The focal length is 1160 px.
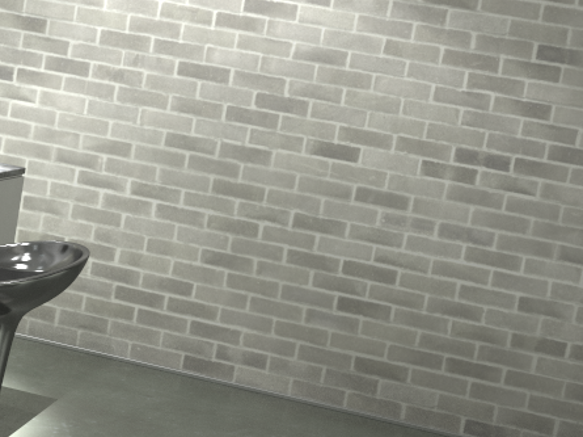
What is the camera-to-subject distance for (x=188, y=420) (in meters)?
5.02

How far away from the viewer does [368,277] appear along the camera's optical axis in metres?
5.51

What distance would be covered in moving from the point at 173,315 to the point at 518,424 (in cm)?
169

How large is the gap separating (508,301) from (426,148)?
2.59 ft

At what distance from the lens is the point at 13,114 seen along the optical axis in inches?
224

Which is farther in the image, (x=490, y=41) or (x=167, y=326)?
(x=167, y=326)

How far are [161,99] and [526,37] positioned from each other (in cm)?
172

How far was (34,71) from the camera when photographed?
5.64 metres

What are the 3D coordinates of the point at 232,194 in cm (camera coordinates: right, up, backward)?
(-28, 11, -556)

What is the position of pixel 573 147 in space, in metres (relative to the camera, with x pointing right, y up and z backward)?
(1.26, 0.32, -5.31)

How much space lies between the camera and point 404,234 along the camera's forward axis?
546 cm

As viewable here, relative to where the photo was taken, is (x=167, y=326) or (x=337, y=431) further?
(x=167, y=326)

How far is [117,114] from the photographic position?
5.60 metres

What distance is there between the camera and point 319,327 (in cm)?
557

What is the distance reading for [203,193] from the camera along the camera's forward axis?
5581 millimetres

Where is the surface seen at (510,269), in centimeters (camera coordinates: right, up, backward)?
(99, -23, -541)

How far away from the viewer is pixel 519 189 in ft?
17.6

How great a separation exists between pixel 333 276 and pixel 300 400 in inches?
24.3

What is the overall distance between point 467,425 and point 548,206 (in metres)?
1.08

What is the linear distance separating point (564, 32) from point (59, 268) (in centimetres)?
280
